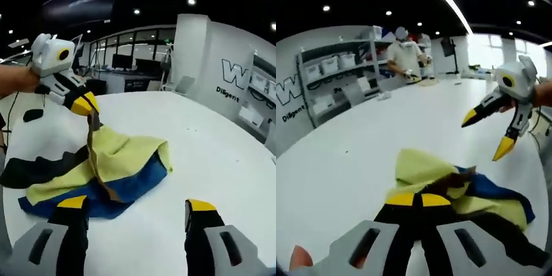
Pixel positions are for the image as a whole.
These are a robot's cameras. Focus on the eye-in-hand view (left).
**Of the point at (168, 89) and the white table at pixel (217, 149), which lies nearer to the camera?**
The white table at pixel (217, 149).

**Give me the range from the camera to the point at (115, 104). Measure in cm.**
About 53.7 centimetres.

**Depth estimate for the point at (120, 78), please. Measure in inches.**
About 79.1 inches.

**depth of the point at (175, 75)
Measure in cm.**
About 218.8 centimetres.

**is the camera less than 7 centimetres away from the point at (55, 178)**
No.

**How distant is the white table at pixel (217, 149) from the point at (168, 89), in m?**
About 2.279 metres.

